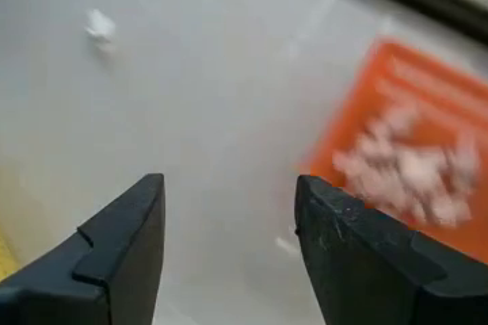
Give the distance from the end effector fingertips to the orange basket at (473, 176). Round it. It measures 26 centimeters.
